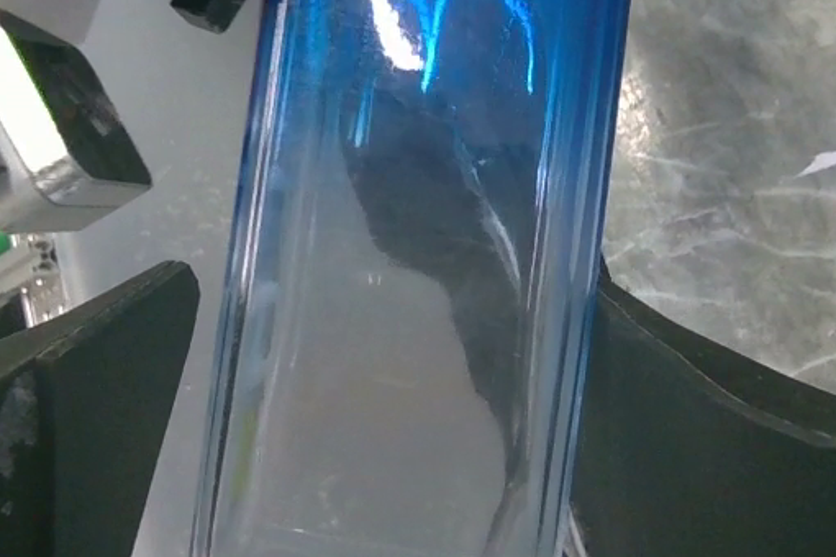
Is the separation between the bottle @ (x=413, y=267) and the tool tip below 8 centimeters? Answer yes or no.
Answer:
Yes
